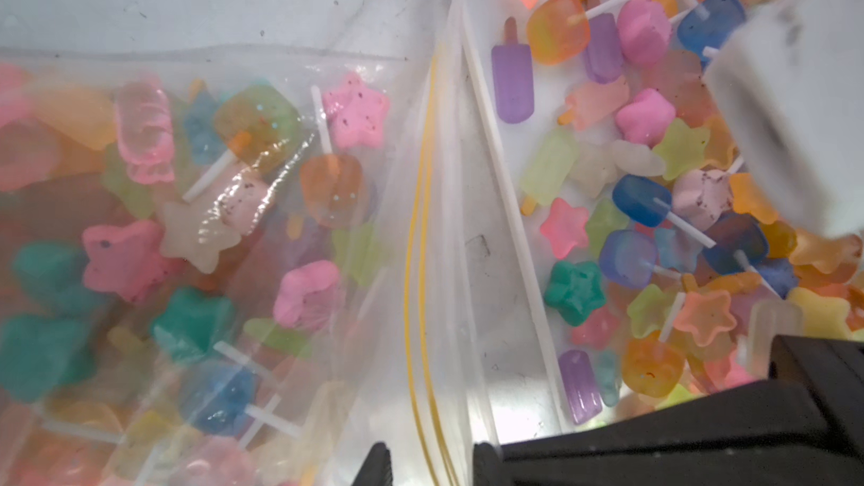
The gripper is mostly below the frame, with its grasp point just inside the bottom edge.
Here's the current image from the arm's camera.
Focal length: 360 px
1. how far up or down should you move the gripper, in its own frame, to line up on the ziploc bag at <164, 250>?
up by 4.3 cm
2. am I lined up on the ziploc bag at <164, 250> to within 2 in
no
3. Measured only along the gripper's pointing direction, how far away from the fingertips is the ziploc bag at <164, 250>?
~3.3 cm
